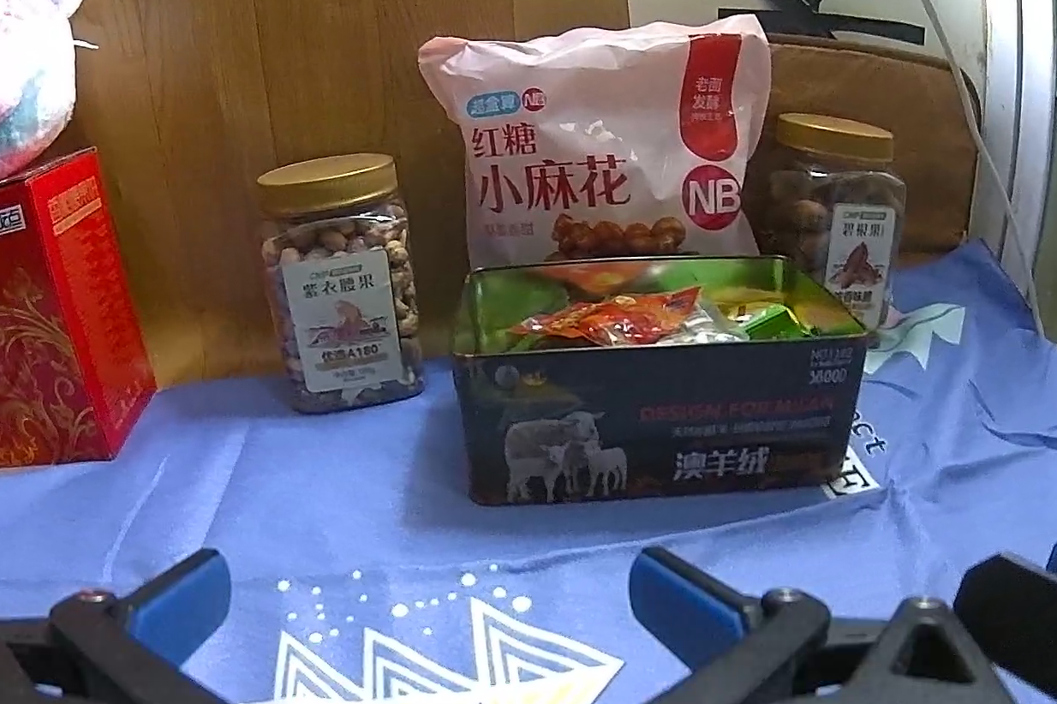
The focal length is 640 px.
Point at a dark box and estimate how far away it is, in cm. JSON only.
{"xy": [686, 418], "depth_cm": 28.1}
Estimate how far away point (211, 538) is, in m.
0.306
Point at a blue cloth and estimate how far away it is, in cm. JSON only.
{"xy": [386, 604], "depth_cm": 26.1}
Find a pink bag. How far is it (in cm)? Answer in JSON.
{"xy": [605, 144], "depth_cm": 36.6}
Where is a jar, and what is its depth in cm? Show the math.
Location: (334, 252)
Edges: (268, 293), (412, 271)
Size in pixels = sqrt((412 - 268)**2 + (293 - 271)**2) = 146 px
Actual size ~ 9.0 cm
Distance = focal length * actual size / size in pixels = 640 * 9.0 / 146 = 39.5 cm
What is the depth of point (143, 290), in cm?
46.6
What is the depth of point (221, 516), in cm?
32.0
